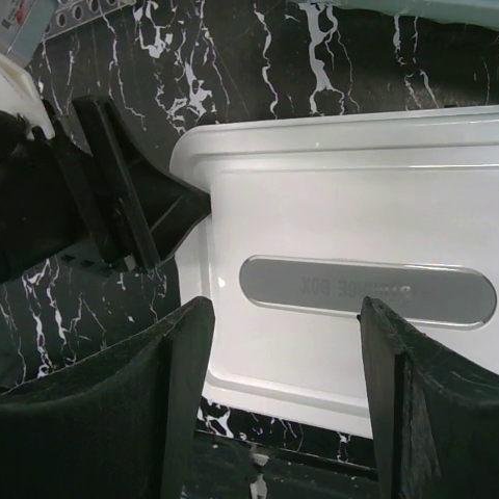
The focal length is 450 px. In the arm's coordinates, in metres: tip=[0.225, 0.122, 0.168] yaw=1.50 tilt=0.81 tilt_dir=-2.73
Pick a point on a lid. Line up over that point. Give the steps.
Lid: at (406, 229)
Where the gripper would land: (393, 246)
Offset right in the picture ≈ 0.008 m
Offset up in the picture ≈ 0.011 m
Picture right, in the arm's axes = (cos(yaw), sin(yaw)) = (cos(1.50), sin(1.50)) = (0.071, 0.997)
Picture up, in the arm's axes = (-sin(yaw), cos(yaw)) = (-0.997, 0.071)
Move = offset right × picture right + offset up × picture up = 0.008 × (0.071, 0.997) + 0.011 × (-0.997, 0.071) = (-0.010, 0.009) m
New position = tip + move = (0.225, 0.122) + (-0.010, 0.009) = (0.215, 0.131) m
Length of the move = √((-0.010)² + 0.009²) = 0.013 m
Lined up before moving (within 0.02 m)? 0.013 < 0.02, so yes
